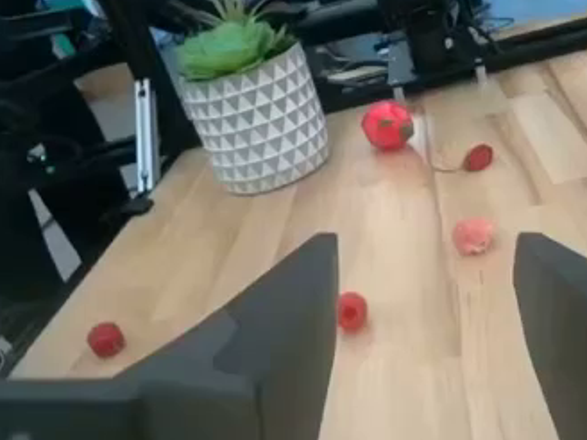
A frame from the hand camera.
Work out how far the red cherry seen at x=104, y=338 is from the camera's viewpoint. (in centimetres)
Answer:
approx. 41.2 cm
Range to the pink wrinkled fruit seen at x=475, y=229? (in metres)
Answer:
approx. 0.407 m
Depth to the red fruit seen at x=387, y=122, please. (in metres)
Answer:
approx. 0.591 m
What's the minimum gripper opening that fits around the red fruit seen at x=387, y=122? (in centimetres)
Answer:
approx. 5.2 cm
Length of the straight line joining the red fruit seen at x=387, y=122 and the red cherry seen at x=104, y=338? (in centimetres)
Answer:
approx. 31.7 cm
